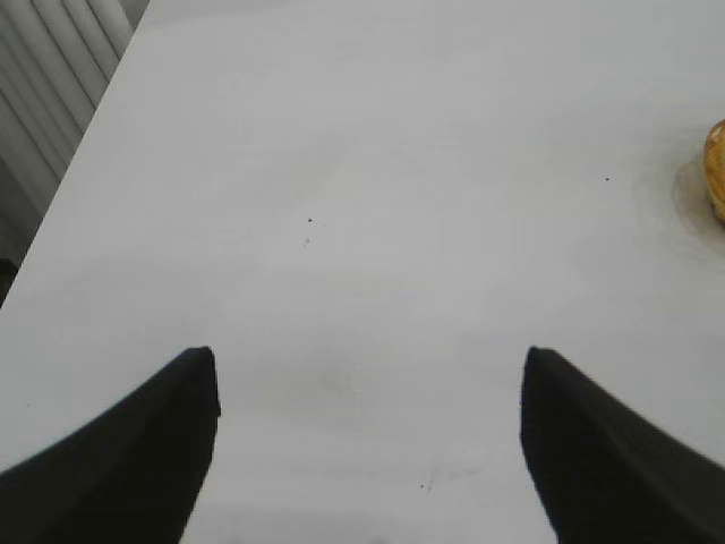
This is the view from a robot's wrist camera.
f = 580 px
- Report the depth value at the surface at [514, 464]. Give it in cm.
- Roughly 34.7 centimetres from the viewpoint.
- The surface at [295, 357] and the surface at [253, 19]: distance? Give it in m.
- Straight line: 0.391 metres.
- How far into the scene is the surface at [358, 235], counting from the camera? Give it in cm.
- I'd say 44.8 centimetres.
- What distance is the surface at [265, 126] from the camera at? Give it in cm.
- Somewhere near 52.1 centimetres.
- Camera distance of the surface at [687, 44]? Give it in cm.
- Approximately 56.7 centimetres.
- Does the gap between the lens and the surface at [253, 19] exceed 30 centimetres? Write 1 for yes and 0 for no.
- 1
